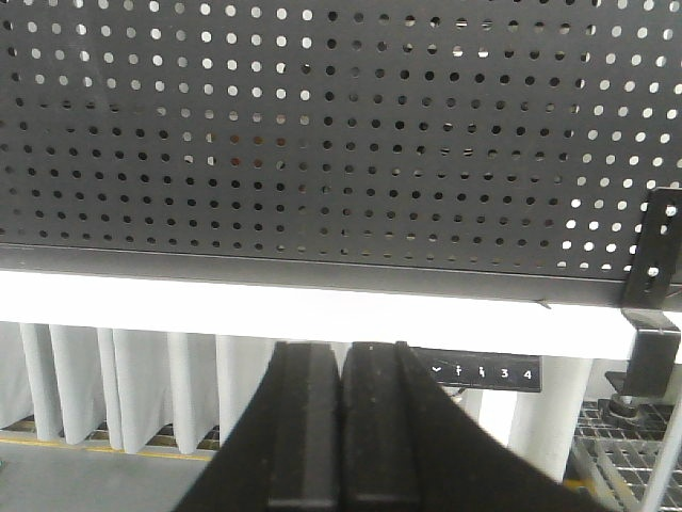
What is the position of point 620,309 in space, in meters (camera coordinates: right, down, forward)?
(0.205, 0.051, 0.388)

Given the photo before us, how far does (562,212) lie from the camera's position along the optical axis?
1.202ft

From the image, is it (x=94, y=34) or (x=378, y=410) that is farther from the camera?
(x=94, y=34)

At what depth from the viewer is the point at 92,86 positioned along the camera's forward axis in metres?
0.34

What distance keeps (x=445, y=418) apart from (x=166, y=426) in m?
1.43

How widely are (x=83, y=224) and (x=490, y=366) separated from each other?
1.016 feet

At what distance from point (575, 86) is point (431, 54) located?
9.4 cm

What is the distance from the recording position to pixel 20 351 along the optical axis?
129.0 cm

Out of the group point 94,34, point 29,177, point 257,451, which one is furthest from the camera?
point 29,177

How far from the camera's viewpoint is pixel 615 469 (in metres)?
1.13

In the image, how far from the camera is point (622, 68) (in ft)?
1.08

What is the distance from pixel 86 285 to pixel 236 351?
842 millimetres

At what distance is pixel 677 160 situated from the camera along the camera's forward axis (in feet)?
1.15

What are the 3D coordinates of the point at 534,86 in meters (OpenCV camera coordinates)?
(0.124, -0.097, 0.336)

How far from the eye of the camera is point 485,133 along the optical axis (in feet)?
1.14

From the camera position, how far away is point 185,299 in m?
0.39

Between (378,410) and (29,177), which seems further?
(29,177)

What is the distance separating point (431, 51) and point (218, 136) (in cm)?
14.9

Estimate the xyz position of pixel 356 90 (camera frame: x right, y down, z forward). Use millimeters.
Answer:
(11, -97, 342)

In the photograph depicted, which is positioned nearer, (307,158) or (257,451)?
(257,451)

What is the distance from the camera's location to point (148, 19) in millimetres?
330

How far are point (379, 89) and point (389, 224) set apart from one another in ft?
0.31

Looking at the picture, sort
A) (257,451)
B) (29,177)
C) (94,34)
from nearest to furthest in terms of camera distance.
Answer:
1. (257,451)
2. (94,34)
3. (29,177)
